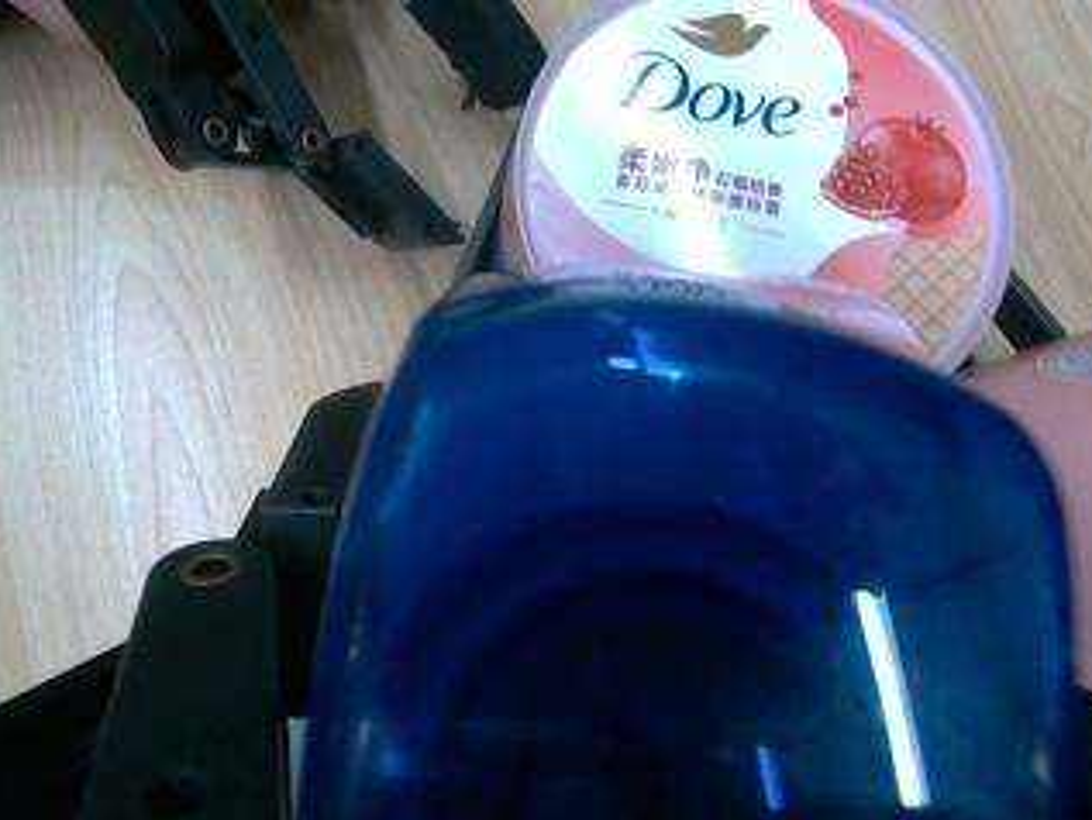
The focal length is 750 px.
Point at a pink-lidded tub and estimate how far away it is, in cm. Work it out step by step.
Position in the image: (763, 146)
Edges: (533, 100), (1013, 208)
Span in the image = √((1013 − 533)² + (208 − 100)²) = 492 px
Physical span ≈ 9.4 cm
Depth = focal length × physical span / span in the image = 750 × 9.4 / 492 = 14.3 cm
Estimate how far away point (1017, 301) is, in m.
0.175
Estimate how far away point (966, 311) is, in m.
0.139
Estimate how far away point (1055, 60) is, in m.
0.229
